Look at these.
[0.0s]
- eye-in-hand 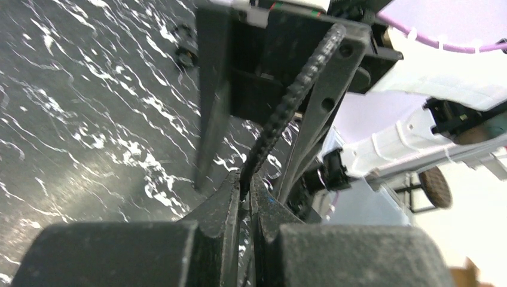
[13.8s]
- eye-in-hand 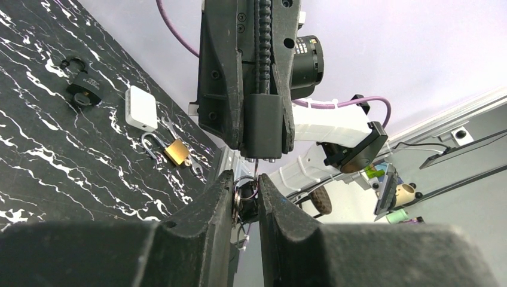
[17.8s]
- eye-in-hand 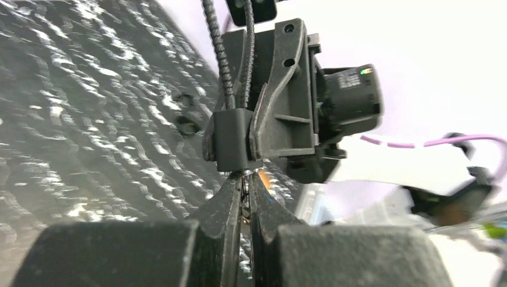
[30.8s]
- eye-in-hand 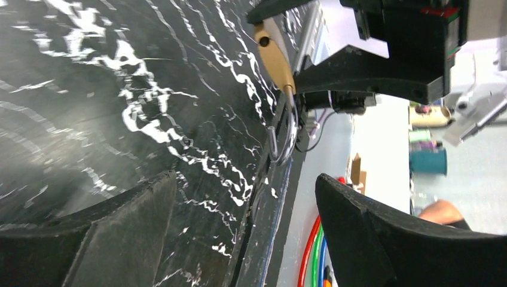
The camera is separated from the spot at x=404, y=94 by 0.191m.
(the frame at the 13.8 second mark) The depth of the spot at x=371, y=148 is 0.428m.
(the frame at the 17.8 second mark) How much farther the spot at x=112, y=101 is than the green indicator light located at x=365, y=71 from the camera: 0.244m.
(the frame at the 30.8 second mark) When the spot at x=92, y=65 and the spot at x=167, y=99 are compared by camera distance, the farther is the spot at x=167, y=99.
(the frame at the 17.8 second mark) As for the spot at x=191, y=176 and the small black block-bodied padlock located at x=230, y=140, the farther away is the spot at x=191, y=176.
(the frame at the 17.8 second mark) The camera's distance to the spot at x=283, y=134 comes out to 0.169m.
